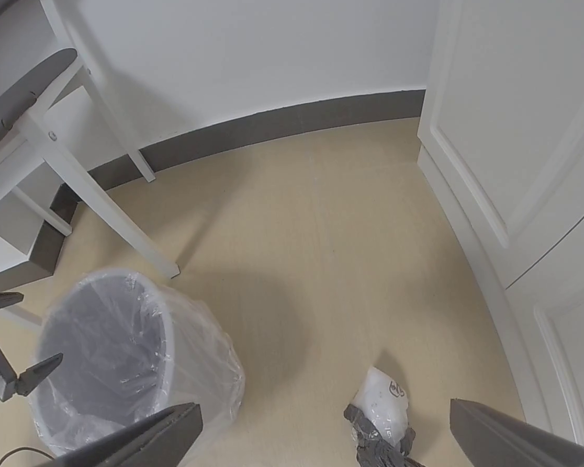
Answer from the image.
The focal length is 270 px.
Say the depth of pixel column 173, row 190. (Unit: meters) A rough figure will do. About 0.74 m
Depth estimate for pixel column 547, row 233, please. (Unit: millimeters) About 242 mm
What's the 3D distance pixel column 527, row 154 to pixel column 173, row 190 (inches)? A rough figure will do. About 31 in
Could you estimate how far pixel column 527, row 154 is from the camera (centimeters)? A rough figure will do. About 26 cm
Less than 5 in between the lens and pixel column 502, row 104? Nope
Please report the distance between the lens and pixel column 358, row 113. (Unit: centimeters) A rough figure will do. About 74 cm
